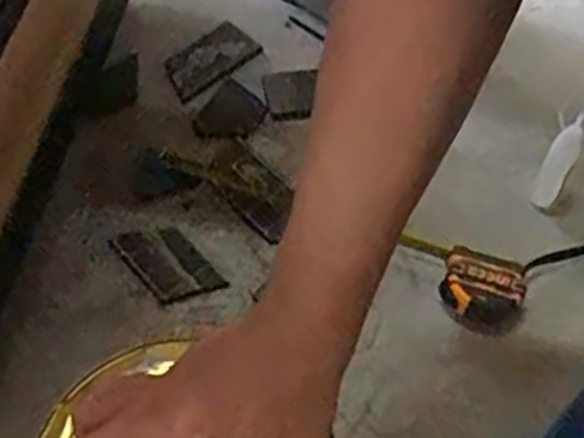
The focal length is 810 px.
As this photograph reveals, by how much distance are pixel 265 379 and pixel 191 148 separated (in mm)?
463

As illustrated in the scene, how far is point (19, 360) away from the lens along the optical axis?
0.648 meters

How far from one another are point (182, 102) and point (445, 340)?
0.364m

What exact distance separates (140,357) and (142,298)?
25.4 centimetres

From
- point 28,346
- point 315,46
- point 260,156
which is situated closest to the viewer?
point 28,346

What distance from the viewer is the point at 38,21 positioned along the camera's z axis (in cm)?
65.2

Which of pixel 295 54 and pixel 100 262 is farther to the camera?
pixel 295 54

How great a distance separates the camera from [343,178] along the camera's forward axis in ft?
1.332

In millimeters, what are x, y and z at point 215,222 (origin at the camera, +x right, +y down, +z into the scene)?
(-72, 3, 763)

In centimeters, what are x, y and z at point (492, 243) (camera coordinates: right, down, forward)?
(20.9, 2.5, 86.1)

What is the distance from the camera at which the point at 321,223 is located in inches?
15.95

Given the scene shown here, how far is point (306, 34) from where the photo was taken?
0.909 metres

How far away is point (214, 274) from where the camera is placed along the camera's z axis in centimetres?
72.6

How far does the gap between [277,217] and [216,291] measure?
96mm

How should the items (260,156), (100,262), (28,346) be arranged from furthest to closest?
(260,156) > (100,262) > (28,346)

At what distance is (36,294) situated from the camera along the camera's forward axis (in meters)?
0.692

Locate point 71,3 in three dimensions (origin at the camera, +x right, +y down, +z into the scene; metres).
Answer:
(-0.193, -0.189, 0.708)

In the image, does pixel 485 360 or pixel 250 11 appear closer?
pixel 485 360

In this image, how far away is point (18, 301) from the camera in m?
0.684

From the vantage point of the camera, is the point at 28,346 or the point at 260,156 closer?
the point at 28,346

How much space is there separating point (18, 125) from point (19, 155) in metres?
0.025

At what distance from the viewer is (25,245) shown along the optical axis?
0.715 m

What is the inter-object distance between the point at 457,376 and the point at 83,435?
0.390 metres
